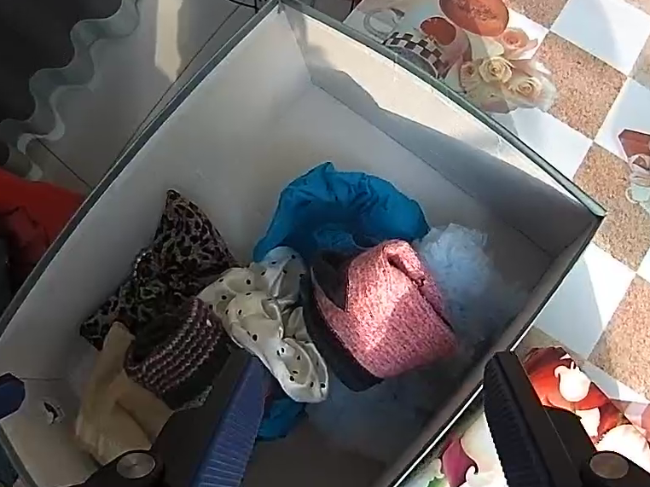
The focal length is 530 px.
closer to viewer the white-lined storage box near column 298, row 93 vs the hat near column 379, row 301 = hat
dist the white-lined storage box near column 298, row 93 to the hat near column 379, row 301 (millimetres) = 176
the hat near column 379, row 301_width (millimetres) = 54
